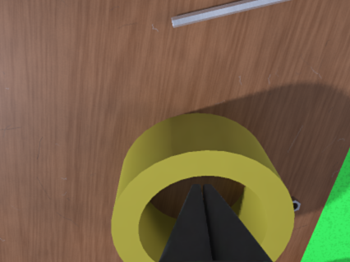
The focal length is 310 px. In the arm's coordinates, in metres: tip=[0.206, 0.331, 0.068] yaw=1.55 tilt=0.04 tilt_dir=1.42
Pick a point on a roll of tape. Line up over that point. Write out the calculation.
Roll of tape: at (190, 157)
Where the gripper would land: (195, 155)
Gap right in the image ≈ -0.003 m
Gap up in the image ≈ -0.001 m
Image right, in the arm's axes = (cos(yaw), sin(yaw)) = (cos(1.55), sin(1.55)) = (0.021, 1.000)
Image up, in the arm's axes = (-sin(yaw), cos(yaw)) = (-1.000, 0.021)
Move = gap right × image right + gap up × image up = -0.003 × (0.021, 1.000) + (-0.001) × (-1.000, 0.021) = (0.001, -0.003) m
Goal = tip + move = (0.206, 0.331) + (0.001, -0.003) = (0.207, 0.328) m
Distance to move = √(0.001² + (-0.003)²) = 0.003 m
Lined up already (within 0.02 m)? 0.003 < 0.02, so yes
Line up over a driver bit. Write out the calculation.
Driver bit: at (238, 6)
Where the gripper would land: (195, 155)
Gap right in the image ≈ 0.029 m
Gap up in the image ≈ 0.070 m
Image right, in the arm's axes = (cos(yaw), sin(yaw)) = (cos(1.55), sin(1.55)) = (0.021, 1.000)
Image up, in the arm's axes = (-sin(yaw), cos(yaw)) = (-1.000, 0.021)
Move = gap right × image right + gap up × image up = 0.029 × (0.021, 1.000) + 0.070 × (-1.000, 0.021) = (-0.069, 0.030) m
Goal = tip + move = (0.206, 0.331) + (-0.069, 0.030) = (0.137, 0.361) m
Distance to move = √((-0.069)² + 0.030²) = 0.075 m
Lined up already (within 0.02 m)? 0.075 ≥ 0.02, so no
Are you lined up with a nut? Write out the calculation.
Nut: at (296, 204)
Where the gripper would land: (195, 155)
Gap right in the image ≈ 0.082 m
Gap up in the image ≈ -0.075 m
Image right, in the arm's axes = (cos(yaw), sin(yaw)) = (cos(1.55), sin(1.55)) = (0.021, 1.000)
Image up, in the arm's axes = (-sin(yaw), cos(yaw)) = (-1.000, 0.021)
Move = gap right × image right + gap up × image up = 0.082 × (0.021, 1.000) + (-0.075) × (-1.000, 0.021) = (0.077, 0.080) m
Goal = tip + move = (0.206, 0.331) + (0.077, 0.080) = (0.283, 0.411) m
Distance to move = √(0.077² + 0.080²) = 0.111 m
Lined up (within 0.02 m)? 0.111 ≥ 0.02, so no
